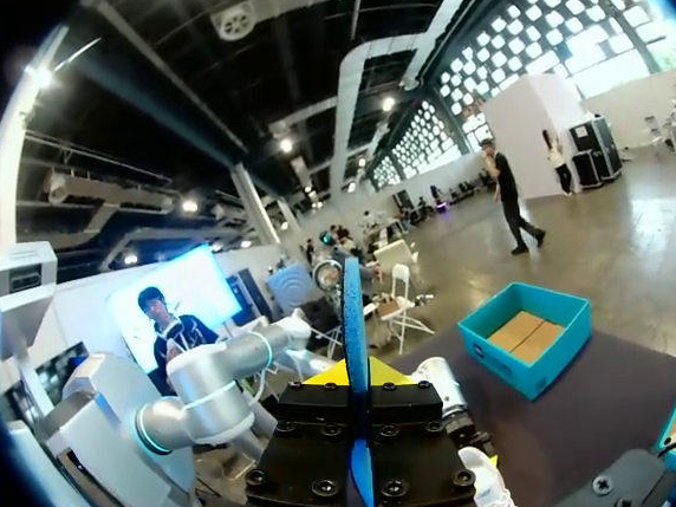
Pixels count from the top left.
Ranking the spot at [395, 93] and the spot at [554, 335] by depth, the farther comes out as the spot at [395, 93].
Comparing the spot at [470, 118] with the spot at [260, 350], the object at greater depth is the spot at [470, 118].
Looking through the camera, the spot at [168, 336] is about 128 cm away.
